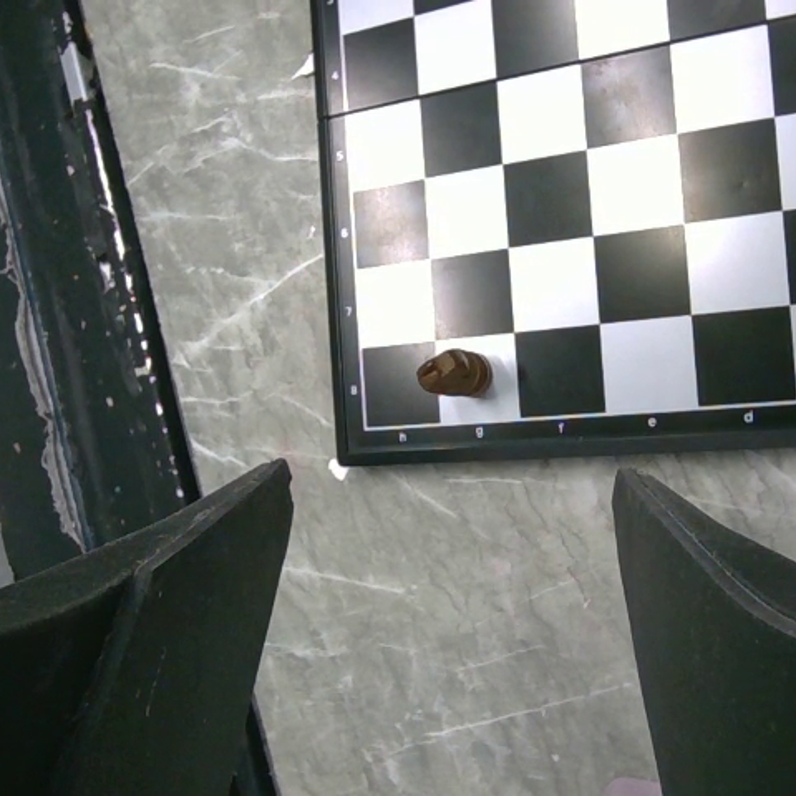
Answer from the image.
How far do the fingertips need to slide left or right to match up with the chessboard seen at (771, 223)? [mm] Right 104 millimeters.
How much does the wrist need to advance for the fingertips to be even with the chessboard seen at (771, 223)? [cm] ~11.6 centimeters.
